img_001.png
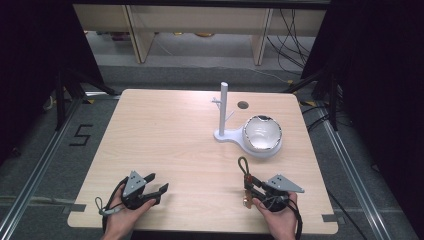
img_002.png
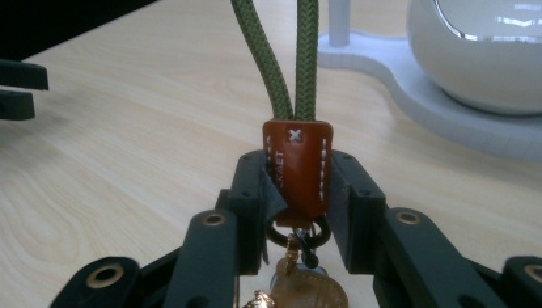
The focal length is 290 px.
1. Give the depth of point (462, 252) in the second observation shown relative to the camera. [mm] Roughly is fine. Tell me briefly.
The depth is 135 millimeters.
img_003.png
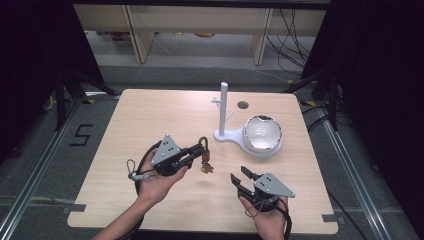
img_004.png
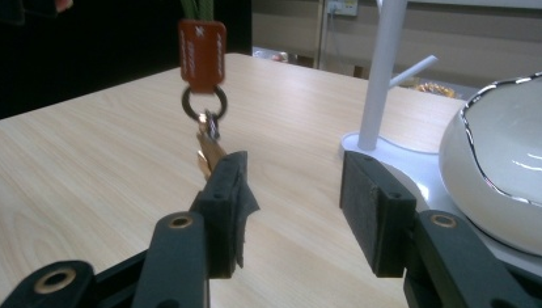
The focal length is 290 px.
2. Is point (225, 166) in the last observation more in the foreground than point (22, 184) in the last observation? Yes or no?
Yes
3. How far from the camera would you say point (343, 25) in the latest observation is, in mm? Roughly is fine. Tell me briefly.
1728 millimeters, roughly.
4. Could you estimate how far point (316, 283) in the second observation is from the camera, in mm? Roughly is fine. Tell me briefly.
Point (316, 283) in the second observation sits about 87 millimeters away.
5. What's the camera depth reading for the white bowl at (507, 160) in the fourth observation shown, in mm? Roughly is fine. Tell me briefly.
Around 232 millimeters.
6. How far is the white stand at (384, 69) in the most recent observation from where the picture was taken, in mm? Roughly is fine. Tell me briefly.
That's 267 millimeters.
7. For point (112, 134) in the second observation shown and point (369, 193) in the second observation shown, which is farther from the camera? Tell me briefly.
point (112, 134) in the second observation shown
